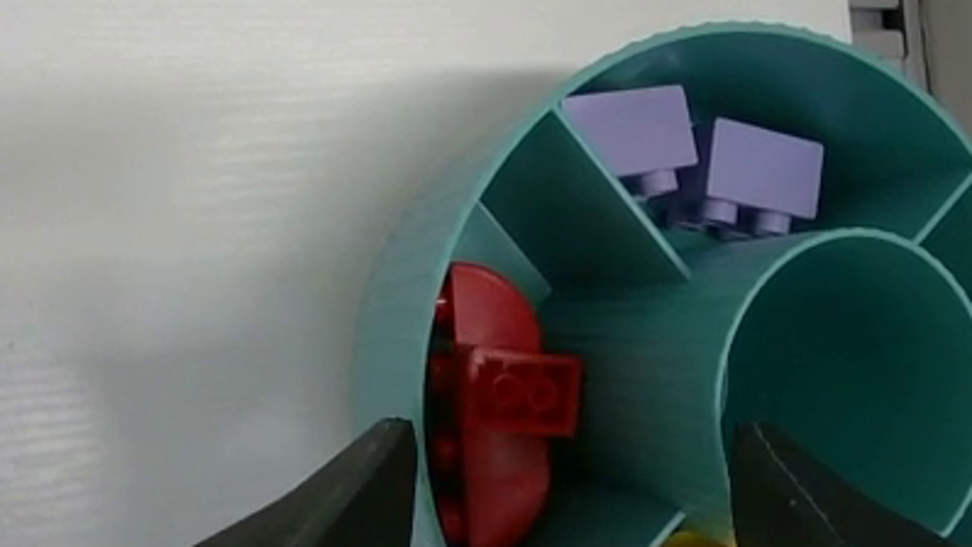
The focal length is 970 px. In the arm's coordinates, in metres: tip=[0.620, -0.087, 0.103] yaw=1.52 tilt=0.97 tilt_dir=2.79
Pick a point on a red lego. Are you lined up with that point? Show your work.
Red lego: pixel (504, 396)
Spot straight below the gripper: (478, 418)
Error right in the image ≈ 0.006 m
Error up in the image ≈ 0.003 m
Image right, in the arm's axes = (cos(yaw), sin(yaw)) = (cos(1.52), sin(1.52)) = (0.051, 0.999)
Image up, in the arm's axes = (-sin(yaw), cos(yaw)) = (-0.999, 0.051)
Move = error right · image right + error up · image up = 0.006 · (0.051, 0.999) + 0.003 · (-0.999, 0.051) = (-0.003, 0.006) m
New position = tip + move = (0.620, -0.087) + (-0.003, 0.006) = (0.617, -0.081) m
Length of the move = √((-0.003)² + 0.006²) = 0.007 m
Lined up (within 0.02 m)? 0.007 < 0.02, so yes
